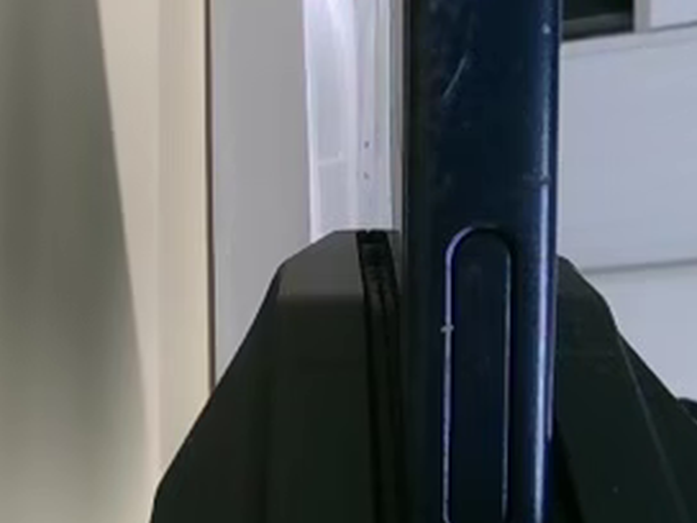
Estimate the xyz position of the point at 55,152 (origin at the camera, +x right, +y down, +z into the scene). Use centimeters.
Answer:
(-4.7, -1.7, 15.9)

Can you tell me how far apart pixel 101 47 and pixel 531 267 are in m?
0.135

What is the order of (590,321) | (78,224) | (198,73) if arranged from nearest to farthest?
(590,321), (78,224), (198,73)

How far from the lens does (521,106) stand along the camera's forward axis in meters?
0.061

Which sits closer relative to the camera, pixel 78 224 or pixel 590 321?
pixel 590 321

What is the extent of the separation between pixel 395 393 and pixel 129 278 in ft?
0.394

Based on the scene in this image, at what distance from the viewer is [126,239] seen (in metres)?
0.182

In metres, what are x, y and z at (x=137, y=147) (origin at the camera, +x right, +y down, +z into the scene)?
(-0.040, -0.022, 0.190)

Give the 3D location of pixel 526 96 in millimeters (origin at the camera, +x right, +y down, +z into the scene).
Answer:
(11, -10, 61)

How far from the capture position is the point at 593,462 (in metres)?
0.067

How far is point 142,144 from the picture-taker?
19.3 cm

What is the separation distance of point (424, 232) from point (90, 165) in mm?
121

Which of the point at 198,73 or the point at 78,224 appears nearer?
the point at 78,224

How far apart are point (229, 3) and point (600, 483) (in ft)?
0.627

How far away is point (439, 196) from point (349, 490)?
0.066ft

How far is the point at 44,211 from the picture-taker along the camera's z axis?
0.155 meters

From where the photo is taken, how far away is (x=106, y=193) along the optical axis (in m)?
0.175

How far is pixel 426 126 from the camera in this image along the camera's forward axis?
6.1 centimetres

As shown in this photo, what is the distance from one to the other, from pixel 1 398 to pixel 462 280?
98mm

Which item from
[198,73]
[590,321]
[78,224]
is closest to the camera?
[590,321]

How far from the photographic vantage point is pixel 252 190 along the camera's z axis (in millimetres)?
231

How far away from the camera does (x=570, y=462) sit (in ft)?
0.219
